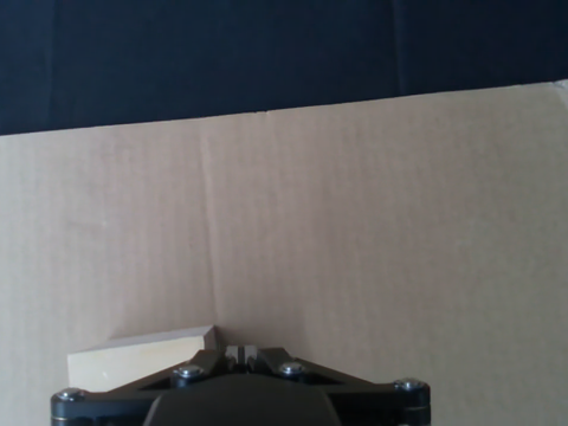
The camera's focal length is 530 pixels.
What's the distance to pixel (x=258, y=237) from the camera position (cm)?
The depth is 28.8 cm.
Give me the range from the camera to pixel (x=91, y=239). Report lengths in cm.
Close to 28.4 cm.
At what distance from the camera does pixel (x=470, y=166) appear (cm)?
Pixel (x=470, y=166) sits about 30.0 cm away.
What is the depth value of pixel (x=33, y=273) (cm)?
Somewhere near 27.9 cm.
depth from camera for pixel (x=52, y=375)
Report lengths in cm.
Estimated at 27.1 cm.
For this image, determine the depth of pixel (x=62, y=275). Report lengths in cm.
The depth is 28.0 cm.
